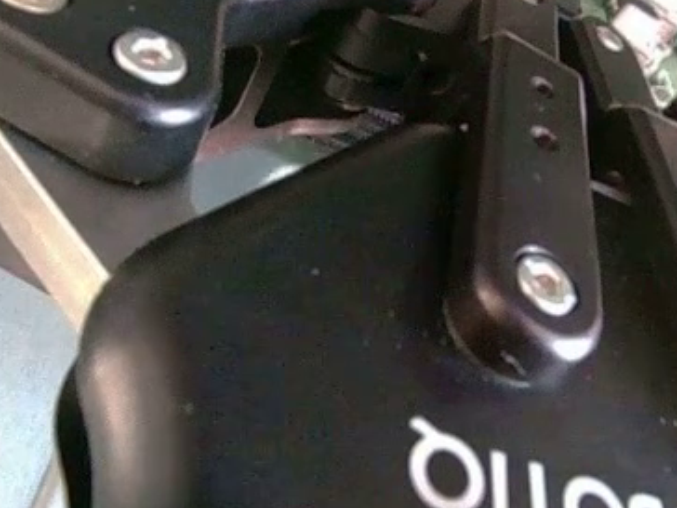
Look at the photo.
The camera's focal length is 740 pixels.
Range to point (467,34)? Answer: 10.4 centimetres
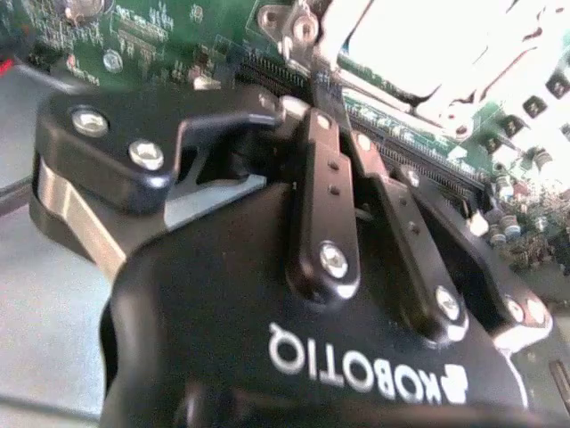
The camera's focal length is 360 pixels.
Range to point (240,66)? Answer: 14.2 centimetres
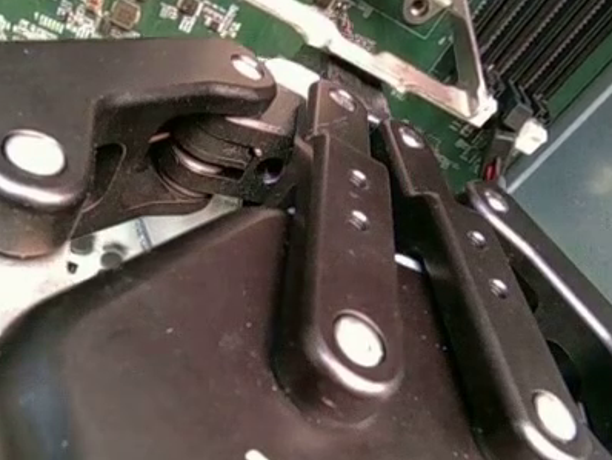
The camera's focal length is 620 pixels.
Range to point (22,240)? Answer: 6.6 centimetres
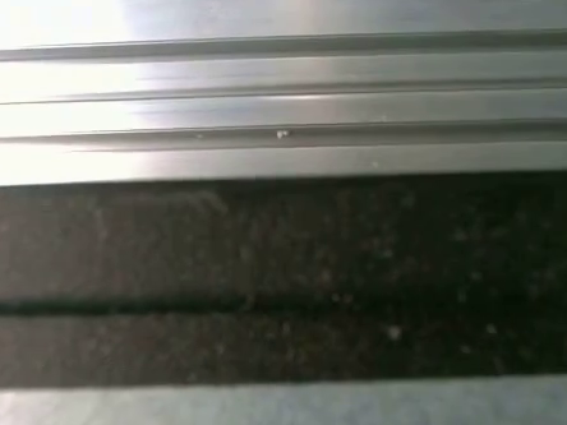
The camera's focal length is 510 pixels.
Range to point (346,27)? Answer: 21.7 centimetres
